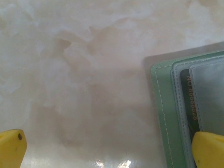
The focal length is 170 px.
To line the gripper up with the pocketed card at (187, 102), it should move 1.8 inches right and 0.6 inches up.
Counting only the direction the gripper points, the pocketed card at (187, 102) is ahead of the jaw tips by 0.5 inches.
